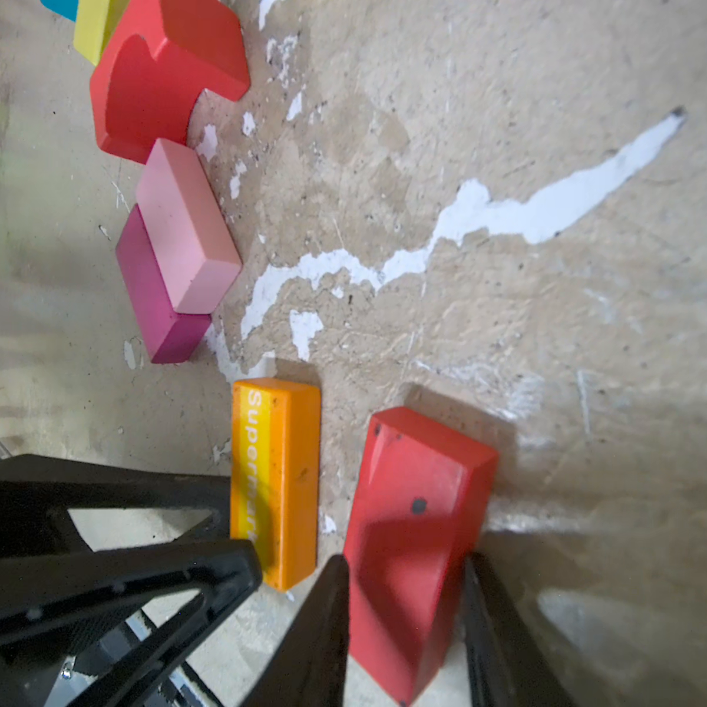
From the camera's view, which side of the yellow brick at (96, 33) should I push, right or left, to slide it toward the orange block at (277, 408)? Format: JSON
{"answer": "left"}
In a NumPy image array indexed as img[row, col] with row 0 at the top, is the row index of the yellow brick at (96, 33) larger than that of the matte pink brick at (194, 248)? Format: JSON
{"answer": "no"}
Which direction, left or right as seen by the camera, moves the orange block at (277, 408) horizontally farther from the yellow brick at (96, 33)? Format: JSON
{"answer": "right"}
If only the left half of the picture were kept, would the matte pink brick at (194, 248) be cropped out? Format: JSON
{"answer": "no"}
